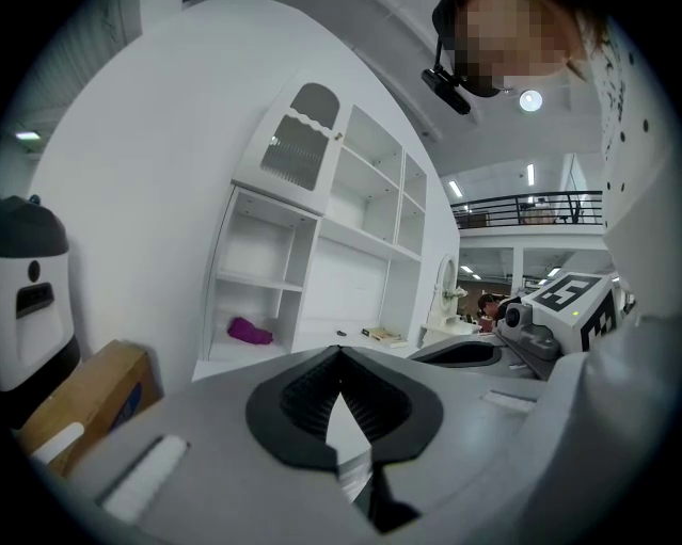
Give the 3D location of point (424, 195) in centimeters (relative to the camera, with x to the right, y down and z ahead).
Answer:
(54.2, -49.8, 91.8)

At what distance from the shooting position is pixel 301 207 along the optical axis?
1.511 ft

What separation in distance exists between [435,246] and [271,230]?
61.96 inches

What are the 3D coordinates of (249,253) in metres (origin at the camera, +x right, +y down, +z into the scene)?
(-0.371, -0.077, 0.595)

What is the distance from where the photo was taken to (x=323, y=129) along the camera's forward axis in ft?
1.52

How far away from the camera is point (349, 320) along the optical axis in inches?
35.90

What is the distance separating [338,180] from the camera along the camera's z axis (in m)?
0.77

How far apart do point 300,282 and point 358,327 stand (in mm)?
574

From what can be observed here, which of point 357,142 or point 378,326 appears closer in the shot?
point 357,142

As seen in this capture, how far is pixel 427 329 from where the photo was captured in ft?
4.70

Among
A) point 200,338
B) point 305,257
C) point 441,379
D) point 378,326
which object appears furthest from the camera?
point 378,326

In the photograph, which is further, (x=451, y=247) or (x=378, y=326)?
(x=451, y=247)

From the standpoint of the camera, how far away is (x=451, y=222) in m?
1.84

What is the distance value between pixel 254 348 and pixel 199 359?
18.6 centimetres

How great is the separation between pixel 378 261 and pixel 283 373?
3.270ft

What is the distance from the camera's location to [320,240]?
30.26 inches

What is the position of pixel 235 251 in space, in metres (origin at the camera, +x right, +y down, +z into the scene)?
(-0.416, -0.083, 0.563)

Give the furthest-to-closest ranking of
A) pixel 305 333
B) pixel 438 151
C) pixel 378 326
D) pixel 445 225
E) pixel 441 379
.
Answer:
1. pixel 438 151
2. pixel 445 225
3. pixel 378 326
4. pixel 305 333
5. pixel 441 379

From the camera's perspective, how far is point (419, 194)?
942 mm

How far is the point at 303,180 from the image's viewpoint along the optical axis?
44.8 centimetres

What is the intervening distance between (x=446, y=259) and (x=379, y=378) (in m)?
2.00

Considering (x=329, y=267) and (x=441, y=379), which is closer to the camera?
(x=441, y=379)

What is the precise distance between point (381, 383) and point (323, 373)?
0.04 m
